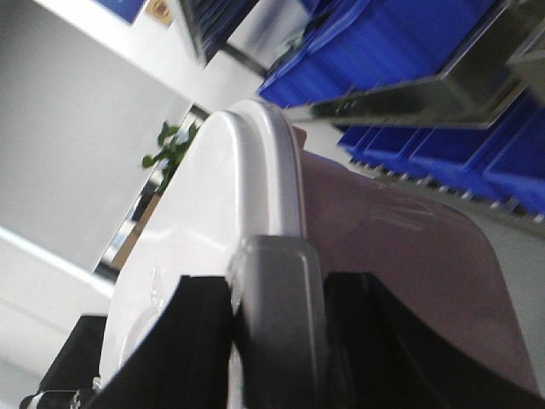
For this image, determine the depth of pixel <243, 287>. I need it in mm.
103
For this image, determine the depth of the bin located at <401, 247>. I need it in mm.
214
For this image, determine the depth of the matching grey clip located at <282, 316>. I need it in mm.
98
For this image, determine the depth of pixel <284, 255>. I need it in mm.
109
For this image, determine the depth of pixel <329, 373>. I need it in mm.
93
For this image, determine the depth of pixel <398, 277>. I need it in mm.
209
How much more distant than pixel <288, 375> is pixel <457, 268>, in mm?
145
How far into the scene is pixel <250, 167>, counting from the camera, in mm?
140
